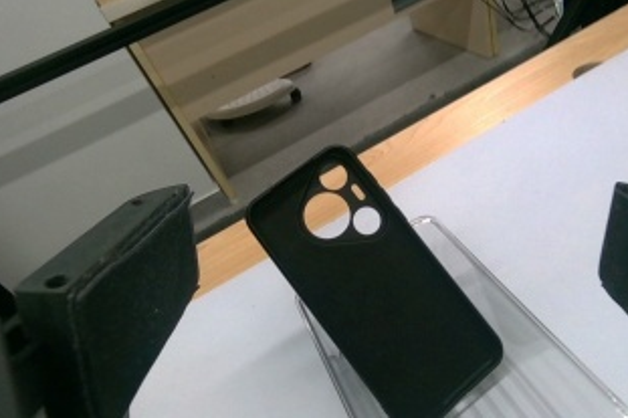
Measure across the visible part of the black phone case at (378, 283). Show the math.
Real span ~ 7.8 cm
Endpoints: (323, 327), (427, 247)
Apparent span = sqrt((427 - 323)**2 + (327 - 247)**2) = 131 px
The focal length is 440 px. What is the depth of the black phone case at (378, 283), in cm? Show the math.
Distance = focal length * real span / apparent span = 440 * 7.8 / 131 = 26.2 cm
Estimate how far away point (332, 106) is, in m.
1.849
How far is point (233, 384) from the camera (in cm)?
31.2
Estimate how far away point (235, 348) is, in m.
0.335
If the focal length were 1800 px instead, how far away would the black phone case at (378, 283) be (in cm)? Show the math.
Distance = focal length * real span / apparent span = 1800 * 7.8 / 131 = 107.2 cm
